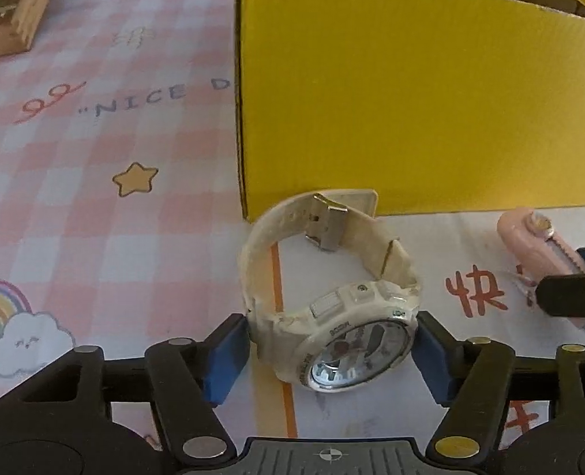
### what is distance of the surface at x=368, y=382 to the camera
0.145 m

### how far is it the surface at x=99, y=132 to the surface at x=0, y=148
0.076 m

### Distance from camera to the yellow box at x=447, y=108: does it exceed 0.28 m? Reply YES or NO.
NO

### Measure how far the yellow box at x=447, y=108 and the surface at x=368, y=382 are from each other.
0.110 m

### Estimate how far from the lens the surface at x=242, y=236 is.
0.200 m

